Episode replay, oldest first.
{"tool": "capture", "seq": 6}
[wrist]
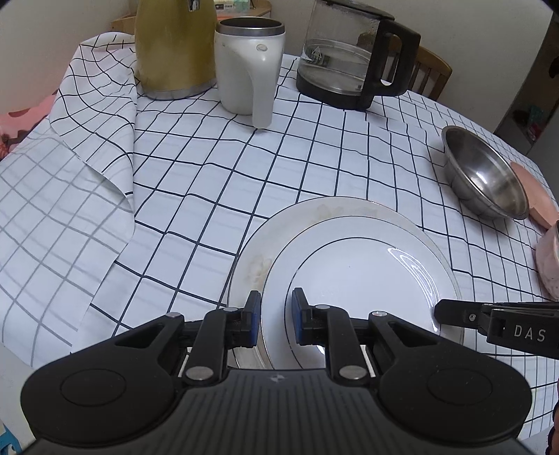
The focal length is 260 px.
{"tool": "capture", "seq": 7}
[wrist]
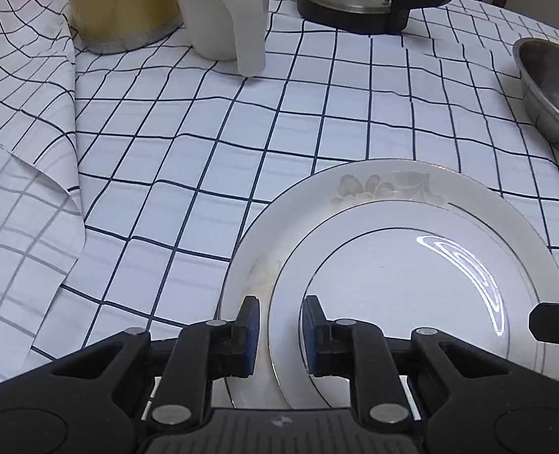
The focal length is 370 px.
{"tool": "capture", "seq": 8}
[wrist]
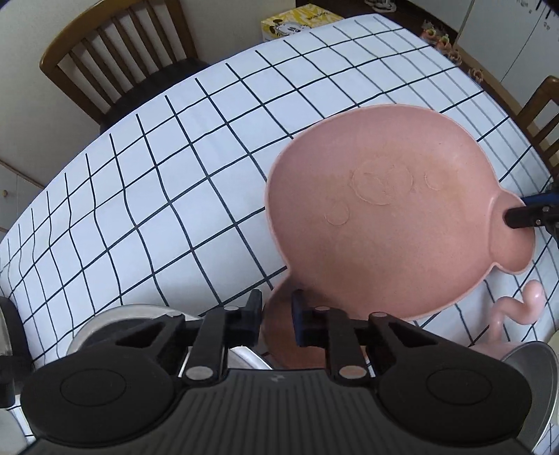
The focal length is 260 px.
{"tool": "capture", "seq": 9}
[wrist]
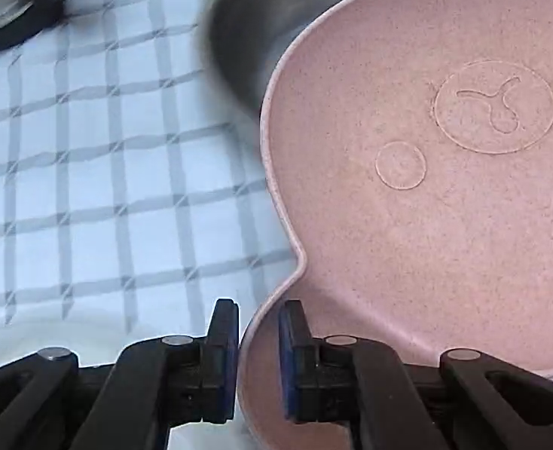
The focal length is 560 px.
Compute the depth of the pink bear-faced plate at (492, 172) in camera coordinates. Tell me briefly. Estimated at 19 centimeters.
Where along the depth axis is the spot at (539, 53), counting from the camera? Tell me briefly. Roughly 19 centimeters.
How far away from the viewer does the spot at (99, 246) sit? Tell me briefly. 33 centimeters or so.
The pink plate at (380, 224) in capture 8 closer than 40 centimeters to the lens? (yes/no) Yes
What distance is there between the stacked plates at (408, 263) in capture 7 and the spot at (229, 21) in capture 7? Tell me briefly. About 24 centimeters, straight-line.
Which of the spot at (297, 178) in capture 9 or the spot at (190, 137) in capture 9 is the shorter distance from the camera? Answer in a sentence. The spot at (297, 178) in capture 9 is closest.
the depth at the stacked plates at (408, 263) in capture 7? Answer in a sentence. It's about 21 centimeters away.
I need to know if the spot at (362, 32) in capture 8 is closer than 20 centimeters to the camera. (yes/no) No
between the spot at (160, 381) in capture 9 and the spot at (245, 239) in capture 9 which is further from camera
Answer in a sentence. The more distant is the spot at (245, 239) in capture 9.
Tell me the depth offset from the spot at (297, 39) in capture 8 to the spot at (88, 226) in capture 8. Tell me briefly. Something like -4 centimeters.
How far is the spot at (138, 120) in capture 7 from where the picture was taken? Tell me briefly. Looks like 30 centimeters.
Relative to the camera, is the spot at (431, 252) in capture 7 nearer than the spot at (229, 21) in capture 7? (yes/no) Yes
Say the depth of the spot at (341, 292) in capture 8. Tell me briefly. Roughly 16 centimeters from the viewpoint.
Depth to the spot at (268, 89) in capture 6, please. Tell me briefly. About 27 centimeters.
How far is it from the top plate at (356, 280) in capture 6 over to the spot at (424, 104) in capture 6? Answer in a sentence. It's about 51 centimeters.
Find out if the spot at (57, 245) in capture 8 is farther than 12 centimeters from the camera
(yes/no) Yes
